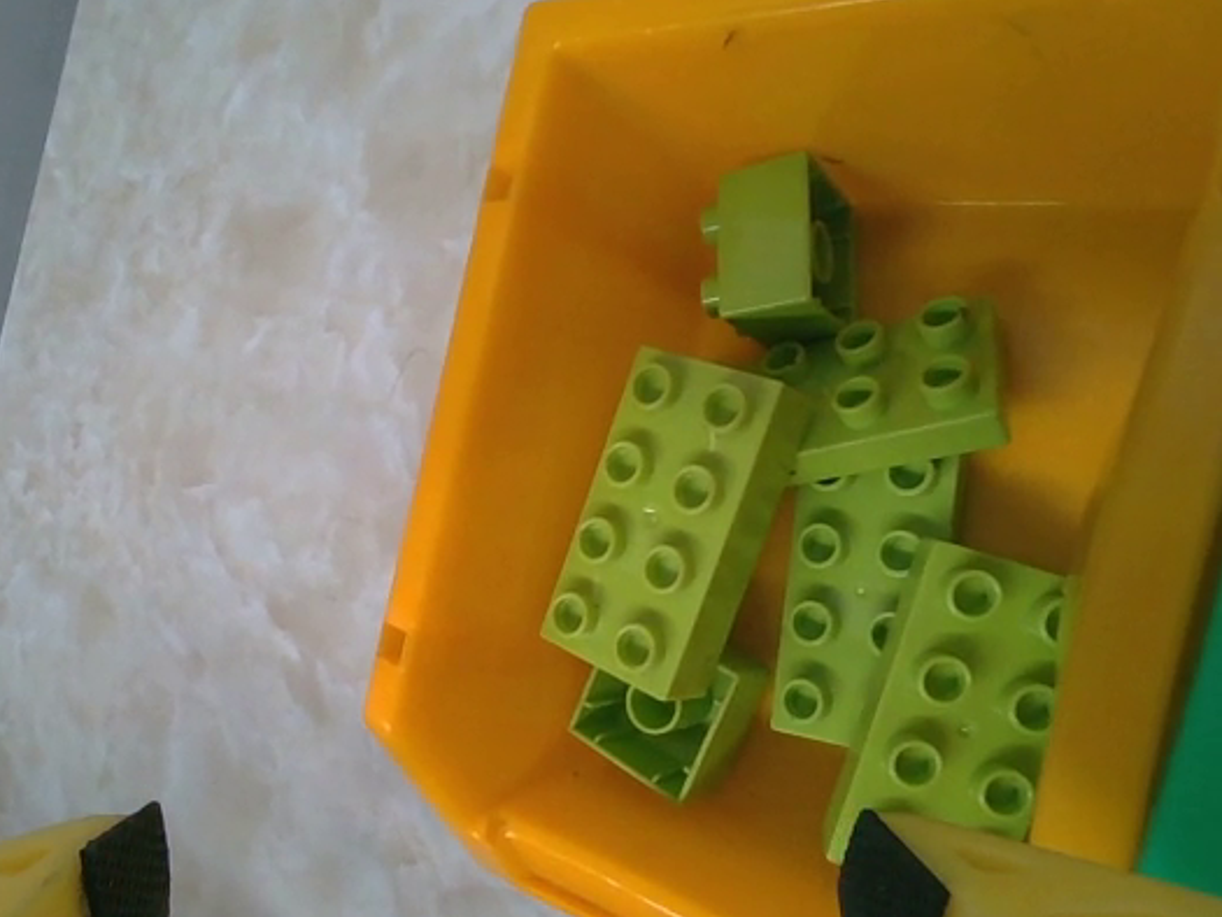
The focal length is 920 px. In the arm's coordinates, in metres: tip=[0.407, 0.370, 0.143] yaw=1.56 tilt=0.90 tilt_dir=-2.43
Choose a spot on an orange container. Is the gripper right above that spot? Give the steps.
Orange container: at (1020, 108)
Spot straight below the gripper: (847, 776)
Gap right in the picture ≈ 0.043 m
Gap up in the picture ≈ 0.109 m
Picture right, in the arm's axes = (cos(yaw), sin(yaw)) = (cos(1.56), sin(1.56)) = (0.011, 1.000)
Picture up, in the arm's axes = (-sin(yaw), cos(yaw)) = (-1.000, 0.011)
Move = gap right × picture right + gap up × picture up = 0.043 × (0.011, 1.000) + 0.109 × (-1.000, 0.011) = (-0.109, 0.044) m
Target = tip + move = (0.407, 0.370) + (-0.109, 0.044) = (0.298, 0.414) m
Length of the move = √((-0.109)² + 0.044²) = 0.118 m
Lined up (within 0.02 m)? 0.118 ≥ 0.02, so no
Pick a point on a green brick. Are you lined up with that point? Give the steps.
Green brick: at (778, 224)
Spot straight below the gripper: (847, 776)
Gap right in the picture ≈ -0.002 m
Gap up in the picture ≈ 0.107 m
Picture right, in the arm's axes = (cos(yaw), sin(yaw)) = (cos(1.56), sin(1.56)) = (0.011, 1.000)
Picture up, in the arm's axes = (-sin(yaw), cos(yaw)) = (-1.000, 0.011)
Move = gap right × picture right + gap up × picture up = -0.002 × (0.011, 1.000) + 0.107 × (-1.000, 0.011) = (-0.107, -0.001) m
Target = tip + move = (0.407, 0.370) + (-0.107, -0.001) = (0.300, 0.369) m
Length of the move = √((-0.107)² + (-0.001)²) = 0.107 m
Lined up (within 0.02 m)? 0.107 ≥ 0.02, so no
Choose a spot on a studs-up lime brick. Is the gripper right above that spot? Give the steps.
Studs-up lime brick: at (699, 448)
Spot straight below the gripper: (847, 776)
Gap right in the picture ≈ -0.017 m
Gap up in the picture ≈ 0.062 m
Picture right, in the arm's axes = (cos(yaw), sin(yaw)) = (cos(1.56), sin(1.56)) = (0.011, 1.000)
Picture up, in the arm's axes = (-sin(yaw), cos(yaw)) = (-1.000, 0.011)
Move = gap right × picture right + gap up × picture up = -0.017 × (0.011, 1.000) + 0.062 × (-1.000, 0.011) = (-0.062, -0.016) m
Target = tip + move = (0.407, 0.370) + (-0.062, -0.016) = (0.345, 0.354) m
Length of the move = √((-0.062)² + (-0.016)²) = 0.064 m
Lined up (within 0.02 m)? 0.064 ≥ 0.02, so no
